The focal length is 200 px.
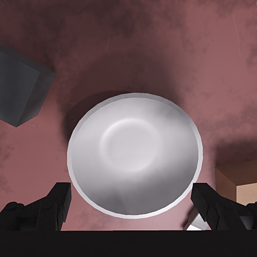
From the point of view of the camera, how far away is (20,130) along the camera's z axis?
0.149 m

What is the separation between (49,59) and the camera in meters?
0.138

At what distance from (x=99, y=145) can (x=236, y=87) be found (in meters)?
0.111

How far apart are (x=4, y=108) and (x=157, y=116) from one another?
0.323 feet

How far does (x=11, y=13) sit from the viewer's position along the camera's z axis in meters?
0.128

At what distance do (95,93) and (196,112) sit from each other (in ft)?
0.257

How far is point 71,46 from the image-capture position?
13.7cm

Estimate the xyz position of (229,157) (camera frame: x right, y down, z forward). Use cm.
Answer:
(8.2, 2.4, 16.9)

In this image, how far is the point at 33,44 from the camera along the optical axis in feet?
0.441

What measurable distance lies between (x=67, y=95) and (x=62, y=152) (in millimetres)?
46

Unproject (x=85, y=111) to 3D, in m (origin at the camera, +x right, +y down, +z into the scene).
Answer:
(-0.033, -0.013, 0.150)

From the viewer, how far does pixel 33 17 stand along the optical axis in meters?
0.130

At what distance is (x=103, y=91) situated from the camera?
0.147 meters

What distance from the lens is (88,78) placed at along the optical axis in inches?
5.64

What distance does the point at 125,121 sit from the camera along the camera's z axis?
5.91 inches

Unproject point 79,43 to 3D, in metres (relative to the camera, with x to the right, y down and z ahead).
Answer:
(-0.034, -0.059, 0.137)
